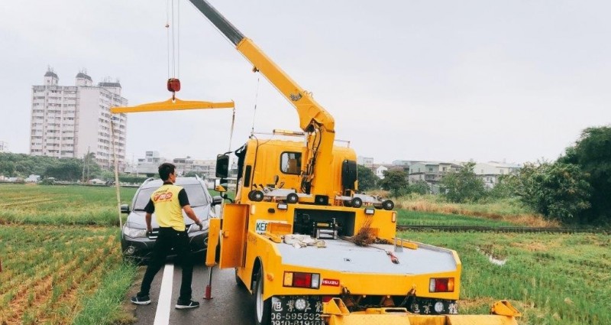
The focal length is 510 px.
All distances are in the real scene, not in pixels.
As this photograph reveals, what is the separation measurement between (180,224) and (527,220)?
101ft

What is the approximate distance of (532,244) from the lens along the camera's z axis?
19.3 meters

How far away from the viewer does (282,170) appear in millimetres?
8328

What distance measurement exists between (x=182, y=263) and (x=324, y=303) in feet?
10.6

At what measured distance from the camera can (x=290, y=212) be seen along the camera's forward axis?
646 cm

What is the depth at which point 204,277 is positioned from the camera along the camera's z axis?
9156mm

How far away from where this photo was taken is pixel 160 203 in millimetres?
6926

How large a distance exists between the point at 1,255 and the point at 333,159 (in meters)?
7.58

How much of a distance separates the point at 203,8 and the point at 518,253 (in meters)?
11.9

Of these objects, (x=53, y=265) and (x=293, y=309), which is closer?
(x=293, y=309)

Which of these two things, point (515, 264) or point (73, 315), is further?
point (515, 264)

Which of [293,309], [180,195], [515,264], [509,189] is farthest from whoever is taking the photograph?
[509,189]

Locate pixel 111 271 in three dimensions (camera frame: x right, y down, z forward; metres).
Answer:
(-3.32, 1.86, 8.77)

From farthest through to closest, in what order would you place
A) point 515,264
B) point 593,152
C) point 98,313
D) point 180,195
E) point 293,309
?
point 593,152 > point 515,264 > point 180,195 > point 98,313 > point 293,309

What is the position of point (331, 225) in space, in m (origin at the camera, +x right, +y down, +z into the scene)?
(0.36, 0.85, 6.93)

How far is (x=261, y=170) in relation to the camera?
8.20m

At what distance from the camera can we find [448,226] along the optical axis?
24844 mm

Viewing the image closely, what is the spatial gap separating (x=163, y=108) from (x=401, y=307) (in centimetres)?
666

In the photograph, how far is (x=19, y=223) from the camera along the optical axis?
741 inches

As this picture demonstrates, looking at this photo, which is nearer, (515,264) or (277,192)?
(277,192)

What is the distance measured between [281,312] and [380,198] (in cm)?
283

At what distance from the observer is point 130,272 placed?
28.2 feet

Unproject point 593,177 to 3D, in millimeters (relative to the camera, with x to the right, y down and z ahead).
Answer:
(18147, 964, 32281)
